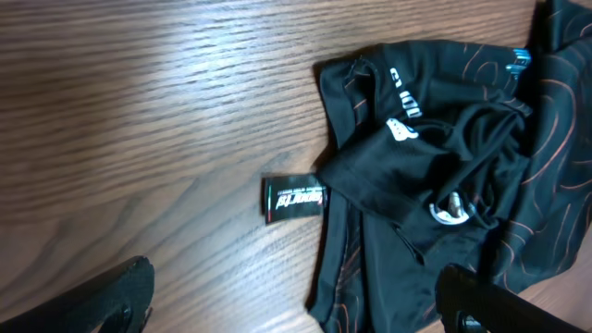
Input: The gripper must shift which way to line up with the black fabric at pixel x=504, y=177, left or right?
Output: Right
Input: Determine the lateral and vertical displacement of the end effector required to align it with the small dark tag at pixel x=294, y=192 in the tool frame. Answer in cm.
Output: Left: 0.1 centimetres, down: 2.5 centimetres
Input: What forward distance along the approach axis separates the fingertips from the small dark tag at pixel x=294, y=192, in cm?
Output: 9.2 centimetres
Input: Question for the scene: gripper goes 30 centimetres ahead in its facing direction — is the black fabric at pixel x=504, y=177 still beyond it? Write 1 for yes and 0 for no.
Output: 0
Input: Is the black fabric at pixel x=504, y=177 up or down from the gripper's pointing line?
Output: Down
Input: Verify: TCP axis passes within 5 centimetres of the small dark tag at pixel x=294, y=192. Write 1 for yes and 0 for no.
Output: 1
